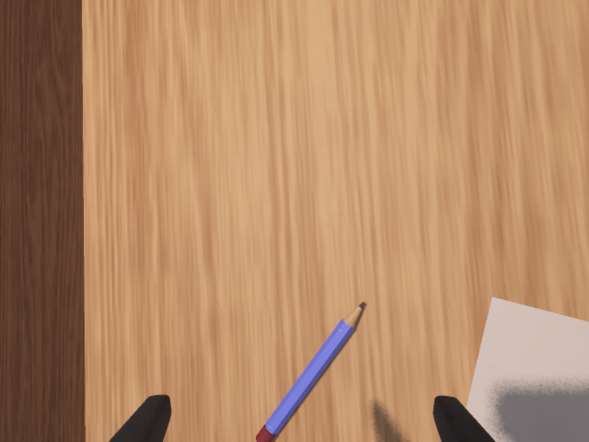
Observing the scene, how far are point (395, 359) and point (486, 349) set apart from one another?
0.176 feet

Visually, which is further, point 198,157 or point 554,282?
point 198,157

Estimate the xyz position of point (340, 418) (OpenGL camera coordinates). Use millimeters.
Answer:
(29, -126, -266)

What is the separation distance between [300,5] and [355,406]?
275 millimetres

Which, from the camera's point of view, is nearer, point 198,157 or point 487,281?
point 487,281

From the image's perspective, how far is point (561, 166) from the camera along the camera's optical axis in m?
0.248

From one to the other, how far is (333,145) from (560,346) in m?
0.181

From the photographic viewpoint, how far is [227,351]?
288 millimetres

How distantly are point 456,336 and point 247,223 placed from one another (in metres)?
0.154

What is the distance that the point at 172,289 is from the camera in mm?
302

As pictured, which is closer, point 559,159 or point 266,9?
point 559,159

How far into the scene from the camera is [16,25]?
3.782 ft

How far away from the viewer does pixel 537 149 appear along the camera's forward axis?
0.826ft

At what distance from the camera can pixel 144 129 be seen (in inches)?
12.55

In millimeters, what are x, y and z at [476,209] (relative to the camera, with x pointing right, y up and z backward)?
(112, 7, -257)

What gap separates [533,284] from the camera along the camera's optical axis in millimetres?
246

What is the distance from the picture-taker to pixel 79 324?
102.4cm
